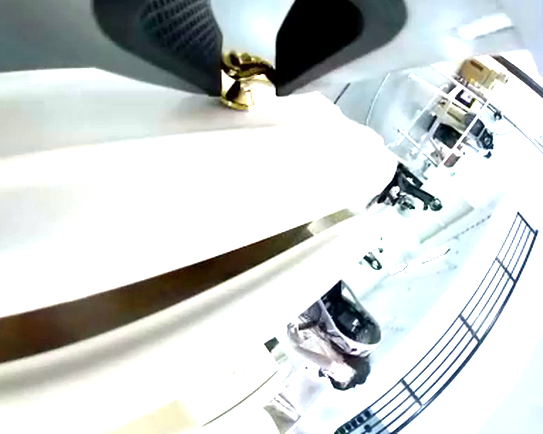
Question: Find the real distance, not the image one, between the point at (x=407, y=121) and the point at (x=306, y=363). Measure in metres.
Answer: roughly 3.24 m

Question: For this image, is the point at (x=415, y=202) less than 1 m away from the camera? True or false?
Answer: False.

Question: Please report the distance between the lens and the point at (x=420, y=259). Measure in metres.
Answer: Its depth is about 4.96 m.

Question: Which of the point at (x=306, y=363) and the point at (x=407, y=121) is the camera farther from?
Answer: The point at (x=407, y=121) lies farther out.

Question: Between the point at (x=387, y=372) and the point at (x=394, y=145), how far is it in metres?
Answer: Somewhere around 3.53 m.

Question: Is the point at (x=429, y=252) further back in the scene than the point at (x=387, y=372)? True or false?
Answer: True.

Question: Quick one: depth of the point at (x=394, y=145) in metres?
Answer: I'd estimate 3.06 m.

